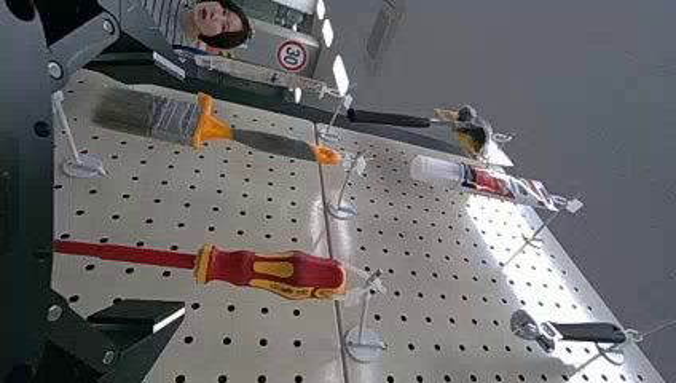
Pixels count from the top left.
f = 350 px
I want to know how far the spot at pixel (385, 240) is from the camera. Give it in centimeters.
43.1 centimeters.
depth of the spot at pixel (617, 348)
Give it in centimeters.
Its depth is about 41.5 centimeters.
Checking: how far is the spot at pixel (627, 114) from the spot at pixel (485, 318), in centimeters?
Somewhere around 145.1 centimeters.
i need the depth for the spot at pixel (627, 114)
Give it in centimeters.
I'd say 136.6 centimeters.
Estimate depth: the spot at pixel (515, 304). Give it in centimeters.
I'd estimate 41.9 centimeters.
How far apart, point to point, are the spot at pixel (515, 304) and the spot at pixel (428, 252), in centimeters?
About 12.0 centimeters, straight-line.
